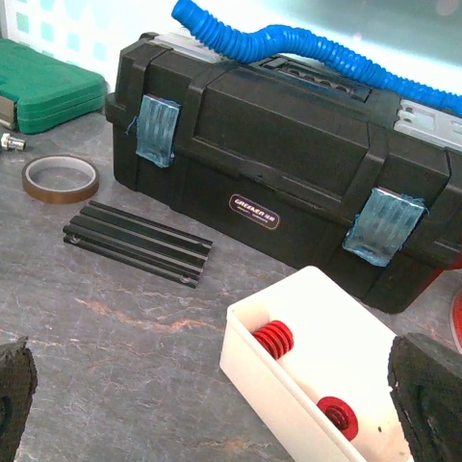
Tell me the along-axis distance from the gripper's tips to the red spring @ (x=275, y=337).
181 mm more.

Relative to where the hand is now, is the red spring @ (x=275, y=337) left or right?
Hmm, right.

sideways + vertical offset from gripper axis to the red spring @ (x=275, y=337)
It's 68 mm to the right and 149 mm down.

